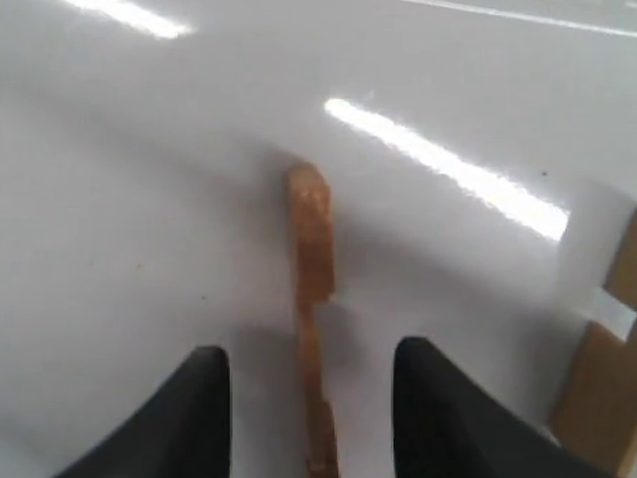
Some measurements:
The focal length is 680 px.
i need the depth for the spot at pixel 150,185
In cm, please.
13.1cm.
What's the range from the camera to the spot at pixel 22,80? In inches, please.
4.9in.
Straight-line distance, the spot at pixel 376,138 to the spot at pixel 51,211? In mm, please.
65mm.
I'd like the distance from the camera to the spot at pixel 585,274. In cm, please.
14.3cm.
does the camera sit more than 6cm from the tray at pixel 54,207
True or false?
True.
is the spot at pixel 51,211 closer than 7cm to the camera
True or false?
False.
